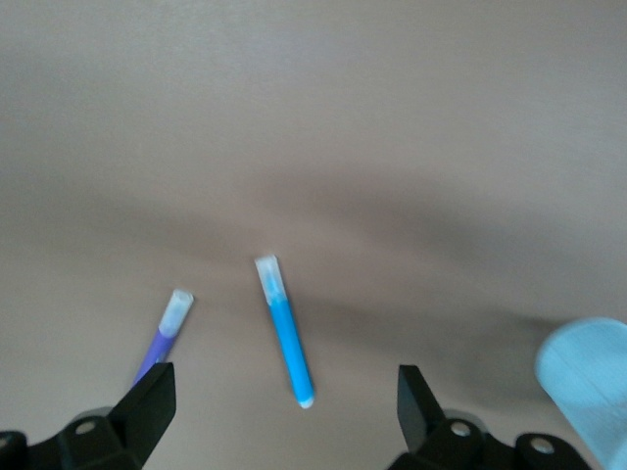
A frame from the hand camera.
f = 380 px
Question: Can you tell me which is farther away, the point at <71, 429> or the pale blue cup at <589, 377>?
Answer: the pale blue cup at <589, 377>

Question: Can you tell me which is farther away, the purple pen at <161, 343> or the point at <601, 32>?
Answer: the purple pen at <161, 343>

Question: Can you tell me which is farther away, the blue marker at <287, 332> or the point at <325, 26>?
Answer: the blue marker at <287, 332>

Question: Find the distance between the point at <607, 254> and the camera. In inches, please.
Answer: around 11 in

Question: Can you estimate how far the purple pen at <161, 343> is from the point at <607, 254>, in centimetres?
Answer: around 34 cm

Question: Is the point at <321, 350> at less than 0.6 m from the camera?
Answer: yes

